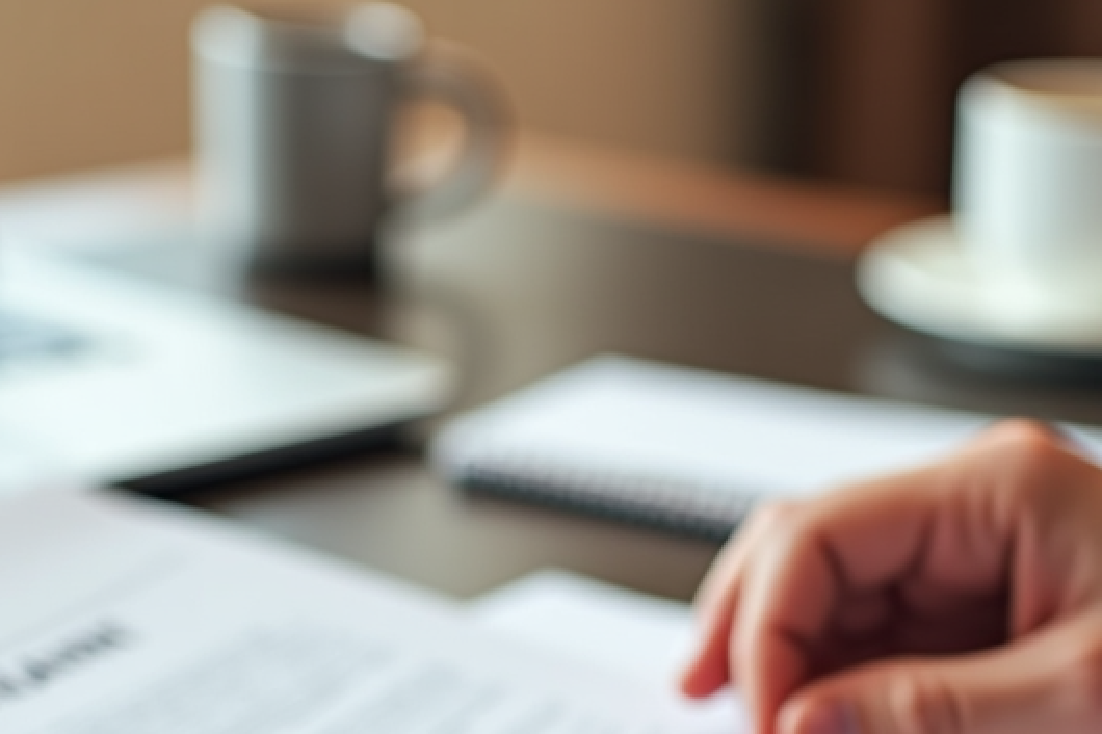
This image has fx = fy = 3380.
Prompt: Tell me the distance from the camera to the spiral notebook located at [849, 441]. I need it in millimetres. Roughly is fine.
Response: Somewhere near 860 mm.

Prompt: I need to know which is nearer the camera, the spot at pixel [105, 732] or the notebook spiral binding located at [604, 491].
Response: It looks like the spot at pixel [105, 732] is nearer.

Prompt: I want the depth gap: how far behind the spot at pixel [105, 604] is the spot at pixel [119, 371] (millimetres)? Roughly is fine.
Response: 136 mm farther.

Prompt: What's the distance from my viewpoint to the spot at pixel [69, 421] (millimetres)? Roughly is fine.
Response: I'd estimate 839 mm.

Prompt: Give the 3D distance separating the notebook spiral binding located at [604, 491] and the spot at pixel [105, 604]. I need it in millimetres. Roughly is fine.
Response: 145 mm

